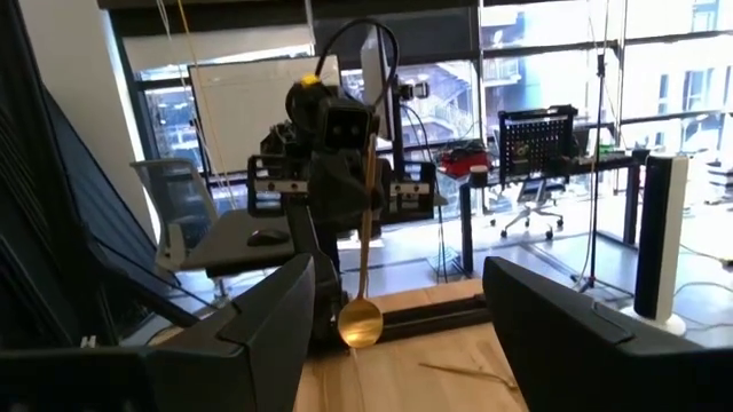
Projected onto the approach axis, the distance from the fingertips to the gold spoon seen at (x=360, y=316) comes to 0.162 m.
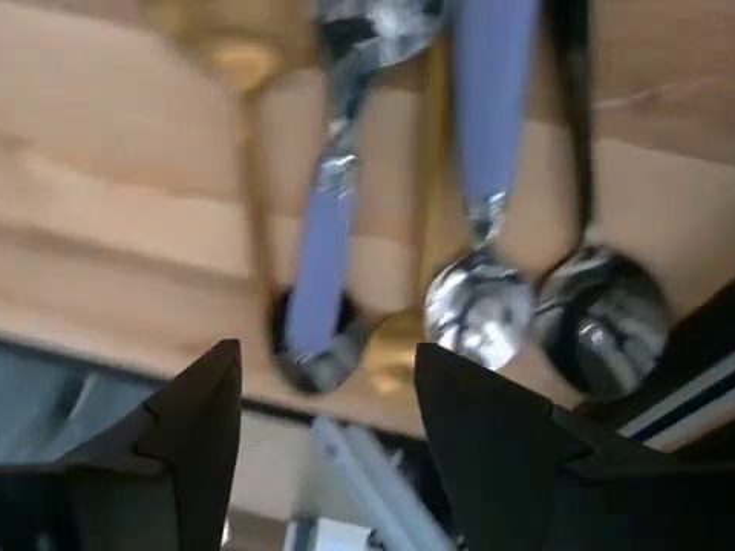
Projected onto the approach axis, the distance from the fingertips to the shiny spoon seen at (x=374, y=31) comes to 0.031 m.
